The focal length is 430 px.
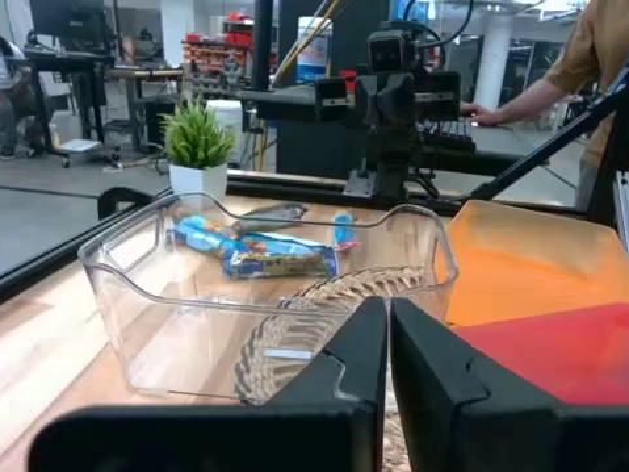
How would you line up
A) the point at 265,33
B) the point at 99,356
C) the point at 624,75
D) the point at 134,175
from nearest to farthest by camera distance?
the point at 99,356 < the point at 624,75 < the point at 265,33 < the point at 134,175

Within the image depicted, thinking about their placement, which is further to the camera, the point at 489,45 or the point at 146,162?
the point at 489,45

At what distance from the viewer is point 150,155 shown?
3.612 meters

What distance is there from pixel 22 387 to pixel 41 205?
8.488 ft

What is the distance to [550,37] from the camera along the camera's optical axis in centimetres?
371.7

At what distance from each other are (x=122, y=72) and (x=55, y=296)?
3.857 metres

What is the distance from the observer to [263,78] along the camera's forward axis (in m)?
1.365

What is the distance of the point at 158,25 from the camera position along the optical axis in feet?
13.169

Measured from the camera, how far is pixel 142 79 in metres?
3.779

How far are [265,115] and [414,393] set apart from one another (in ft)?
3.951

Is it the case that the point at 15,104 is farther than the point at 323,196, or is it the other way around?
the point at 15,104

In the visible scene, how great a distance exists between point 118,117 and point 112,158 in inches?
29.78

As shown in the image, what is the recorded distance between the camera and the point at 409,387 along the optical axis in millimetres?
81

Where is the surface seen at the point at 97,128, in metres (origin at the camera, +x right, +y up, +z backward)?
(-1.905, 0.952, -3.916)

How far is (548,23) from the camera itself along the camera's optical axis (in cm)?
367.7

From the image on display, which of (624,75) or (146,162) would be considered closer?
(624,75)

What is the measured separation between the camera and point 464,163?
0.812 meters

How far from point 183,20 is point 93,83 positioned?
977mm

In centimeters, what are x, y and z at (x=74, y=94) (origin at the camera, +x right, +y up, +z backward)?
(-209.1, 124.0, -388.7)

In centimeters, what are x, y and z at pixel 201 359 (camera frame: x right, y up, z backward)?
(-7.4, -8.2, -28.6)

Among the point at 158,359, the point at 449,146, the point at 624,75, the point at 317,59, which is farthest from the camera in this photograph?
the point at 317,59

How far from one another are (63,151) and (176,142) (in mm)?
3366

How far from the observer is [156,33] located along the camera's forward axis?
13.263 ft
